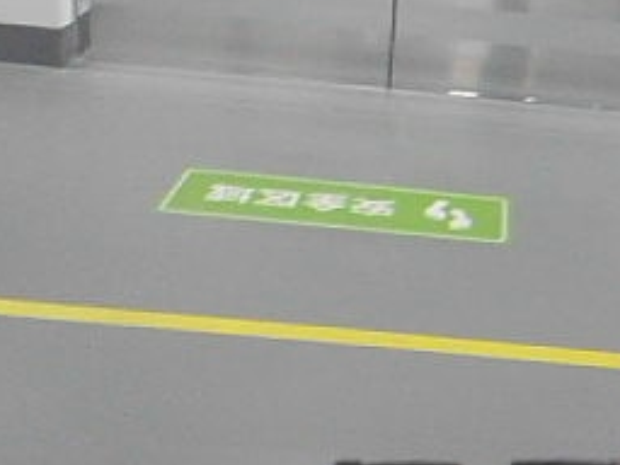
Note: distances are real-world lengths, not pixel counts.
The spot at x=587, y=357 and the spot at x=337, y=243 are 0.63 m apart.
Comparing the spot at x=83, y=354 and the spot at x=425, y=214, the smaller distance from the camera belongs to the spot at x=83, y=354.
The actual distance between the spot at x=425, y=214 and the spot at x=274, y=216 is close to 0.34 m.
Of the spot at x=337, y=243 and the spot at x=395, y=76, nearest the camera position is the spot at x=337, y=243.
